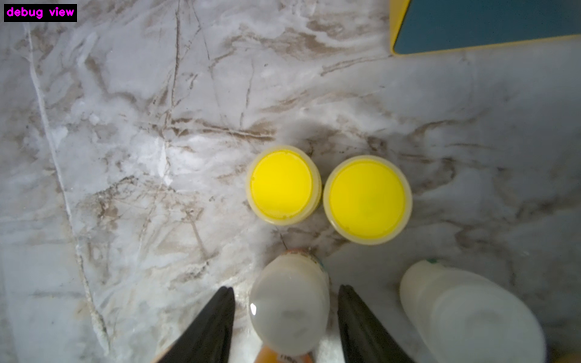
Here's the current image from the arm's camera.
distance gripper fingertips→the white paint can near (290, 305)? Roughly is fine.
12mm
